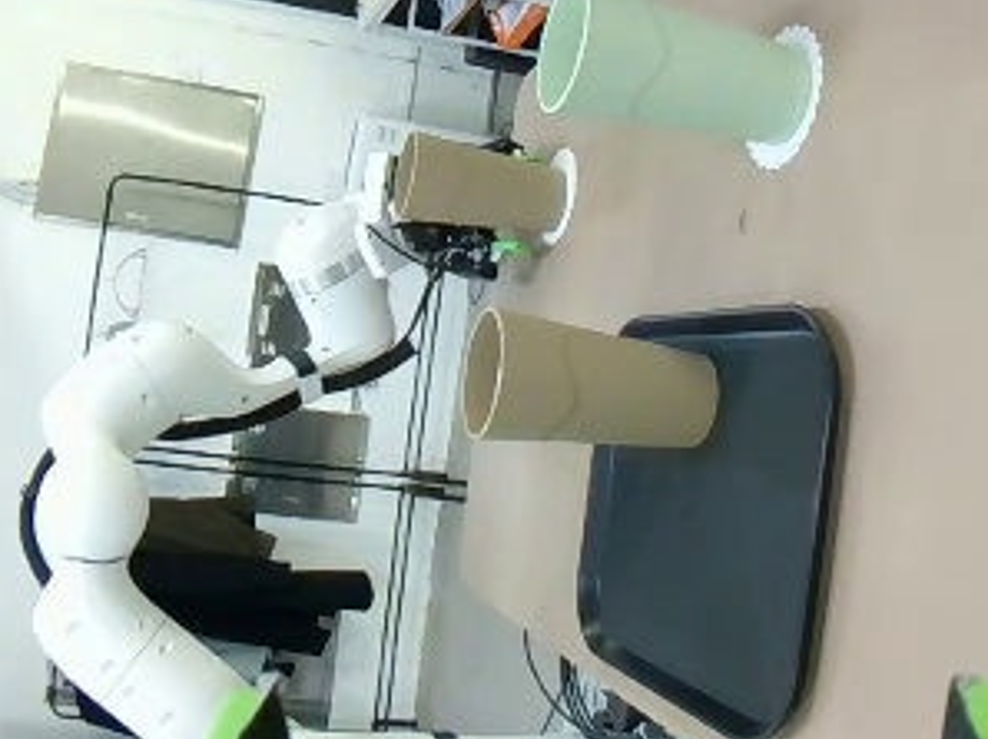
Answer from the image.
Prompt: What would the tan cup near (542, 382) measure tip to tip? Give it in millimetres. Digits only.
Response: 170

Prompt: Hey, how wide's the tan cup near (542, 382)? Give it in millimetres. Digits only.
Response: 71

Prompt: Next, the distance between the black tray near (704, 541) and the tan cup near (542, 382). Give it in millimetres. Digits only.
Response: 159

